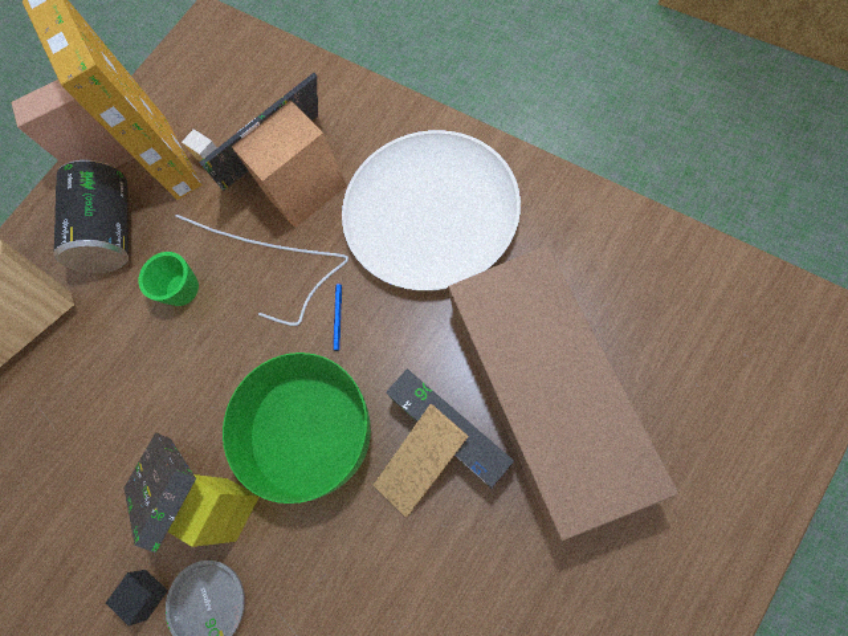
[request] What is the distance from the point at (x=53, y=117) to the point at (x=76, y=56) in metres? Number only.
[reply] 0.14
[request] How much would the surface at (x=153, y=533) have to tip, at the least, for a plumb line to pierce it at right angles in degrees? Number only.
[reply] 41
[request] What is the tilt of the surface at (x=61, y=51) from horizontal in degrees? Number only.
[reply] 0
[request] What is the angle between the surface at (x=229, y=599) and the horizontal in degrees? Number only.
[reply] 0
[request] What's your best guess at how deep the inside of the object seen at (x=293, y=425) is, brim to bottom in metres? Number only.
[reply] 0.05
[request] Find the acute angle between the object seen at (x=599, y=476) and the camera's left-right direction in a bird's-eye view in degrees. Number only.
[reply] 68
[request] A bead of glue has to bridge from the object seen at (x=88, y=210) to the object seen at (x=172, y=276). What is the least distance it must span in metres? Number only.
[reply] 0.04
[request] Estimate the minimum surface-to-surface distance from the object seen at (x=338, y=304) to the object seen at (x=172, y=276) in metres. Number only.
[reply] 0.16
